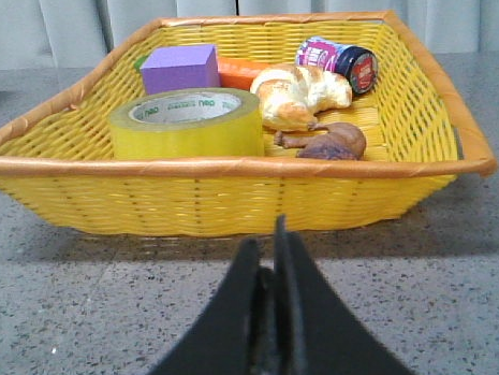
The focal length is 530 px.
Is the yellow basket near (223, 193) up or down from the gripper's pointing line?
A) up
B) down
B)
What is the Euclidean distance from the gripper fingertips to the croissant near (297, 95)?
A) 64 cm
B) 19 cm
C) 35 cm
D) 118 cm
C)
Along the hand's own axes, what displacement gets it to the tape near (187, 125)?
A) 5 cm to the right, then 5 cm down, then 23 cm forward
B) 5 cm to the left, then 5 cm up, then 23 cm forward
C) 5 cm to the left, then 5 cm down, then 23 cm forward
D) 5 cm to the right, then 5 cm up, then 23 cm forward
C)
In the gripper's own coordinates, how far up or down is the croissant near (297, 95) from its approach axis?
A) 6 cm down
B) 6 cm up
A)
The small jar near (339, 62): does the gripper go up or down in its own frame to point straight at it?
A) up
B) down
B)
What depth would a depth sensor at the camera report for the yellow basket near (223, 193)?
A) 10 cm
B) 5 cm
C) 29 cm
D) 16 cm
C)
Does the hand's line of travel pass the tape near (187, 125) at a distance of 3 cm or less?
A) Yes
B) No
B)
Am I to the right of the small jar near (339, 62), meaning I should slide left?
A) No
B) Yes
A)
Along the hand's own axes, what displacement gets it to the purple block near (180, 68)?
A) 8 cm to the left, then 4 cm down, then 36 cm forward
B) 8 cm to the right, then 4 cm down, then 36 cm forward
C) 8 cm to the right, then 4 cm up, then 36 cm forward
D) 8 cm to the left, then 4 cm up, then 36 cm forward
A)
